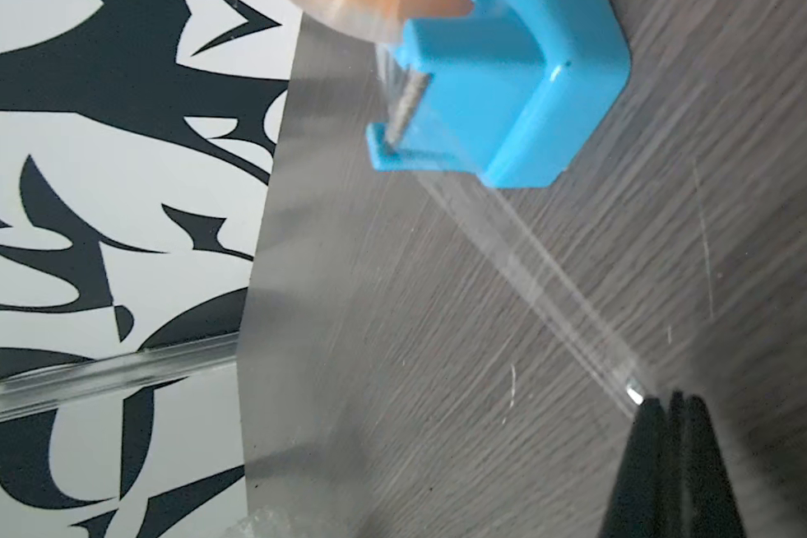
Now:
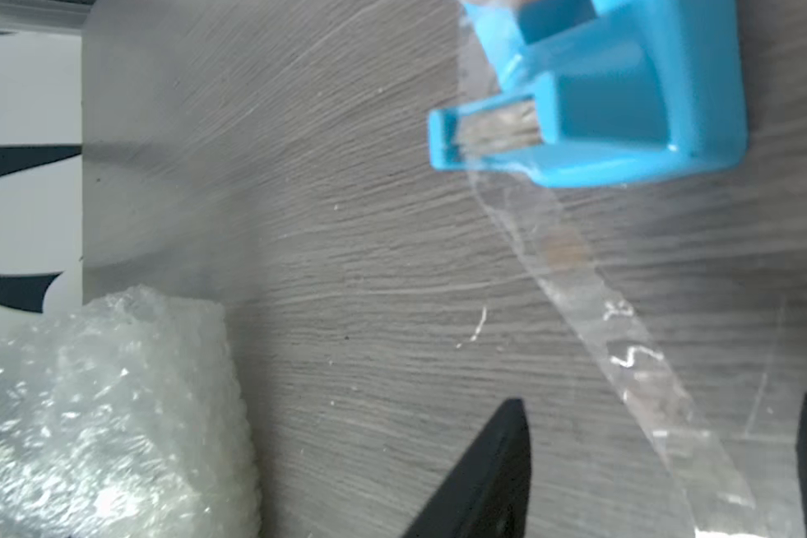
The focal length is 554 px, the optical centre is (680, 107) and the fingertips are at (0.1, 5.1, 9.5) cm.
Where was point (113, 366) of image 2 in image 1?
out of view
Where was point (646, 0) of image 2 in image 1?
out of view
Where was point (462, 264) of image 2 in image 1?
[489, 336]
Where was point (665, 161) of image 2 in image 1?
[553, 86]
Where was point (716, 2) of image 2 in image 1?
out of view
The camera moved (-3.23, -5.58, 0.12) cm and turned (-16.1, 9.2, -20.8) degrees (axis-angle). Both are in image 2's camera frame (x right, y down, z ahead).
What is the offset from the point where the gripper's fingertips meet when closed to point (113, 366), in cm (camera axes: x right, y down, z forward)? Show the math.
Same point in image 1: out of view, so can't triangulate
Estimated depth ≈ 22.2 cm
Right of the camera ≈ -22.8 cm
Down from the camera ≈ 9.7 cm
From the fingertips = (right, down, depth) - fingertips = (-22.8, 9.7, 22.2) - (0.1, 5.1, 9.5) = (-22.9, 4.6, 12.7) cm
If I closed now, would that point be between the fingertips? no
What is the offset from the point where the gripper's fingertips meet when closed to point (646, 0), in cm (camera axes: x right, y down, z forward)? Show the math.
Same point in image 1: out of view, so can't triangulate
Estimated depth ≈ 9.6 cm
Right of the camera = (x - centre x) × depth / focal length = (646 - 680) × 9.6 / 554 = -0.6 cm
Down from the camera = (y - centre y) × depth / focal length = (0 - 107) × 9.6 / 554 = -1.9 cm
From the fingertips = (right, down, depth) - fingertips = (-0.6, -1.9, 9.6) - (0.1, 5.1, 9.5) = (-0.7, -7.0, 0.1) cm
If I closed now, would that point be between the fingertips? no
